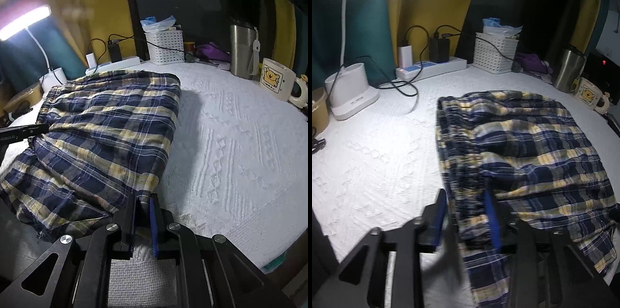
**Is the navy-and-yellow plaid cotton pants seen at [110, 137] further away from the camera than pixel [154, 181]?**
Yes

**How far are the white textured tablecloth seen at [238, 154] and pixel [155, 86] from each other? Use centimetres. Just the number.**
16

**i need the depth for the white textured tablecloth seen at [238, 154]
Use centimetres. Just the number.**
15

